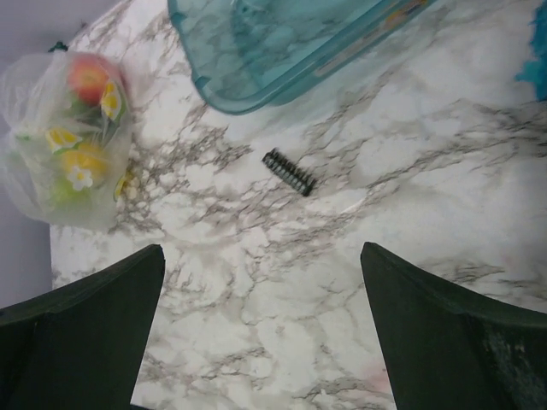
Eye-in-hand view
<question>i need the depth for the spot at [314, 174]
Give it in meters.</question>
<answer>Approx. 0.399 m.</answer>
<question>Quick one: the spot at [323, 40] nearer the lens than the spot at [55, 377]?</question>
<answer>Nope.</answer>
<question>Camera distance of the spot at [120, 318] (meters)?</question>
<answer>Approx. 0.106 m.</answer>
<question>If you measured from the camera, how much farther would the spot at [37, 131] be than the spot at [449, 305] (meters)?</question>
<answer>Approx. 0.417 m.</answer>
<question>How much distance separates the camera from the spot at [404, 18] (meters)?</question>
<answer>Approx. 0.328 m.</answer>
